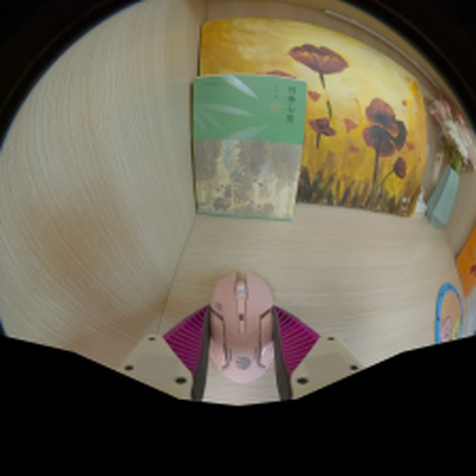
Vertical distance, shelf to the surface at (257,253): 0.0 centimeters.
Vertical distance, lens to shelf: 20.8 centimeters.
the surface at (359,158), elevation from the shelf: 10.8 centimeters.
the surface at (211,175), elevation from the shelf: 7.3 centimeters.
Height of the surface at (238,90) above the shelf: 20.6 centimeters.
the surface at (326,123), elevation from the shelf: 15.9 centimeters.
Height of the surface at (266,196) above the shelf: 4.2 centimeters.
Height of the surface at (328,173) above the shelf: 6.9 centimeters.
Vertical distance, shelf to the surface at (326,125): 15.5 centimeters.
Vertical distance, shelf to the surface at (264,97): 19.4 centimeters.
